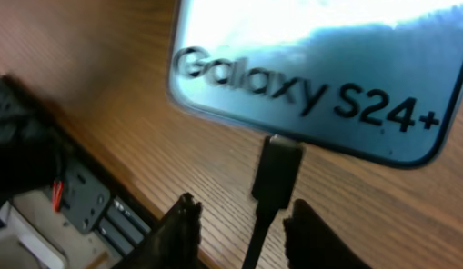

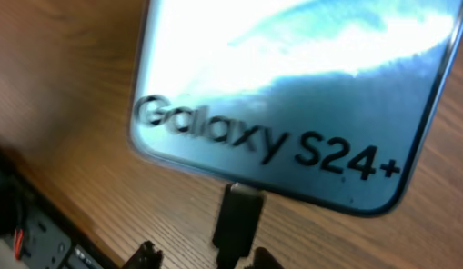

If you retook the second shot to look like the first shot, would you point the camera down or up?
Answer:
down
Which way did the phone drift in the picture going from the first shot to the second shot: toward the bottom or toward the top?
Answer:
toward the bottom
